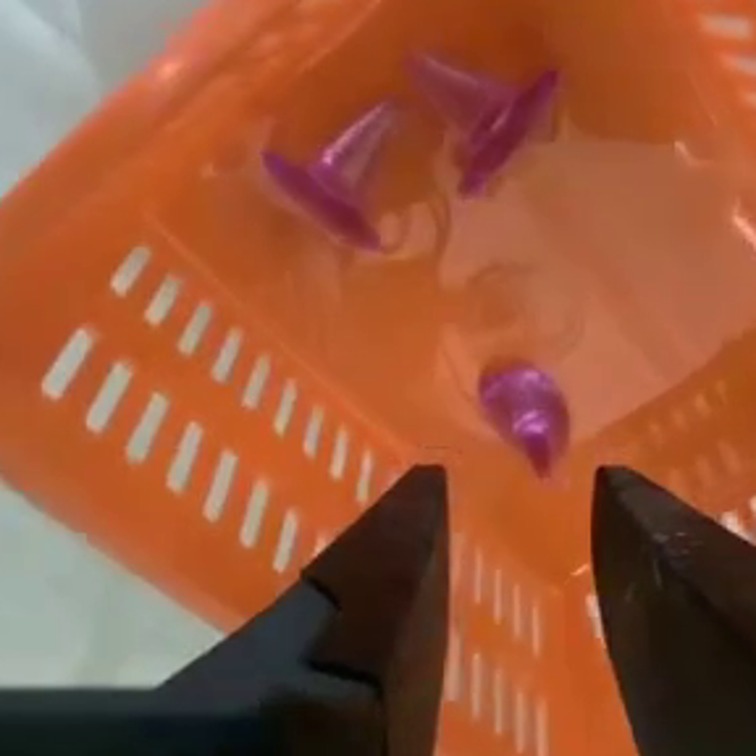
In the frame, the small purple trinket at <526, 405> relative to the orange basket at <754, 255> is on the left.
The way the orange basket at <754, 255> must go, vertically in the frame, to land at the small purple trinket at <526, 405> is down.
